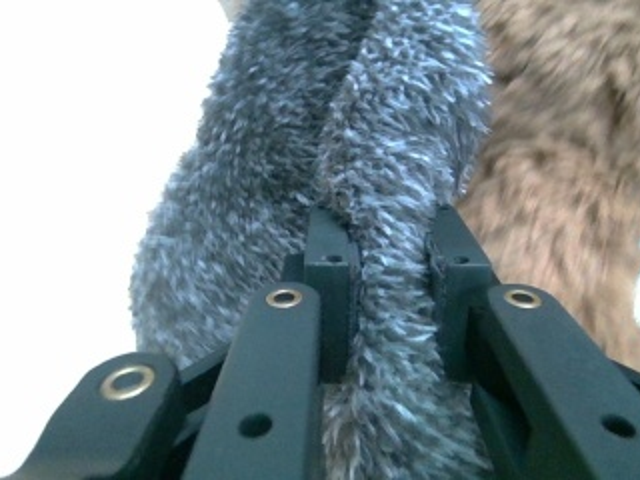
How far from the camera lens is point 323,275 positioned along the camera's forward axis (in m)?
0.08

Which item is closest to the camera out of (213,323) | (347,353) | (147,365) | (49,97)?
(147,365)

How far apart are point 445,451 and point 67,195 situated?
187mm

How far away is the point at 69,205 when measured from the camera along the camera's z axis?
193 millimetres

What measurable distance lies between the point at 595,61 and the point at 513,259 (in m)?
0.07

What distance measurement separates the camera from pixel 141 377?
0.06m

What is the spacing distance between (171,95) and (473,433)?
216mm

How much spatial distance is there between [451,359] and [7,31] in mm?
282

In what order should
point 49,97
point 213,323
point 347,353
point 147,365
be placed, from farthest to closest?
point 49,97 > point 213,323 > point 347,353 > point 147,365

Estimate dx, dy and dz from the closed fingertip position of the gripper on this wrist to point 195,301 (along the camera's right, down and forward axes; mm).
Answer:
(-50, 23, 25)

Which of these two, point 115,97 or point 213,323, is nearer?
point 213,323

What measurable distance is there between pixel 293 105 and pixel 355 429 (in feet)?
0.31

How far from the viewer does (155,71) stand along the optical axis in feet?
0.78

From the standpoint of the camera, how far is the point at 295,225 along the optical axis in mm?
131

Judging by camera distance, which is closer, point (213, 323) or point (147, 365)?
point (147, 365)

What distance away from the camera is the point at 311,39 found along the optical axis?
13.3cm

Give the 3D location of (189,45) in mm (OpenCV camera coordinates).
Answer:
(-73, -110, 250)

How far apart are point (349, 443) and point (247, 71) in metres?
0.11

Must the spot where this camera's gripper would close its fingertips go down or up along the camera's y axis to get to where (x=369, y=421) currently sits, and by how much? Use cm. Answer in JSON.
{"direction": "down", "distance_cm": 3.8}

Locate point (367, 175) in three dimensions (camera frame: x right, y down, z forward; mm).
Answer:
(11, -14, 96)

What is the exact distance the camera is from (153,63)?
0.24 m

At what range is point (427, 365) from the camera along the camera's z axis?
0.08m

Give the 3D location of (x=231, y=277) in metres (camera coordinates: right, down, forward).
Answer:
(-0.026, 0.011, 0.130)

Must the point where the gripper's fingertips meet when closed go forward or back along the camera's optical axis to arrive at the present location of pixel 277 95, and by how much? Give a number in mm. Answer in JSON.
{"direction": "forward", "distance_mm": 28}

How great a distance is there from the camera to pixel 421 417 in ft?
0.25

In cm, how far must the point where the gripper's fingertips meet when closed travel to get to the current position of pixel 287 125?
4.6

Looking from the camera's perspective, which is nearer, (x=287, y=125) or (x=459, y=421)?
(x=459, y=421)
